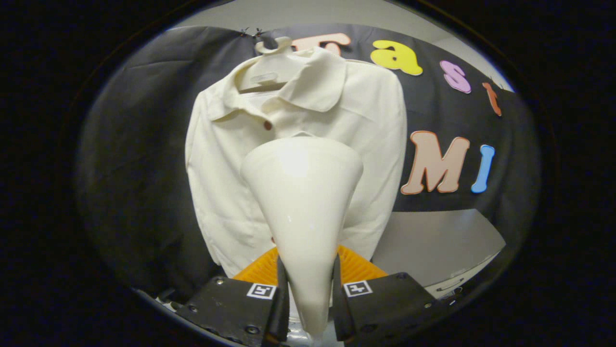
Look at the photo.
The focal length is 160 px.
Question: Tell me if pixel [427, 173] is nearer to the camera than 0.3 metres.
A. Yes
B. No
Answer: B

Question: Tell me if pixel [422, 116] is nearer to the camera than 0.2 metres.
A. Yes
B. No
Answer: B

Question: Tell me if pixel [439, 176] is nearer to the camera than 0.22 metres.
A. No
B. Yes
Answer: A

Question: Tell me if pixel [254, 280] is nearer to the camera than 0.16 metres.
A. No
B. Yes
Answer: B

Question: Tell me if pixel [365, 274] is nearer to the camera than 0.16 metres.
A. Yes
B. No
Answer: A

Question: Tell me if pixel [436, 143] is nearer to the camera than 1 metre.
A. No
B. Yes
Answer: B

